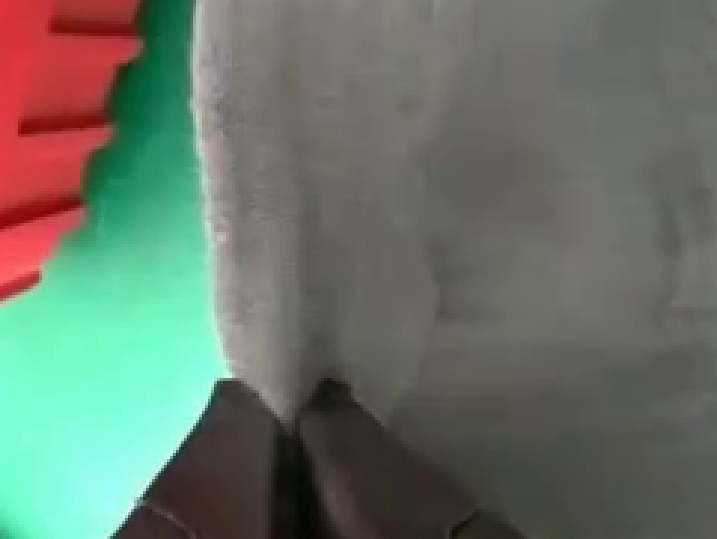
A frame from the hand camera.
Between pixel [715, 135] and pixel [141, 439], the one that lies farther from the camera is pixel [141, 439].
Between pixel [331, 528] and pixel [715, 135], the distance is 18.1 cm.
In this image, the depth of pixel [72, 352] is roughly 37.4 cm.
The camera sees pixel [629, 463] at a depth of 23.5 cm.
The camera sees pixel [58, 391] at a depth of 37.9 cm.
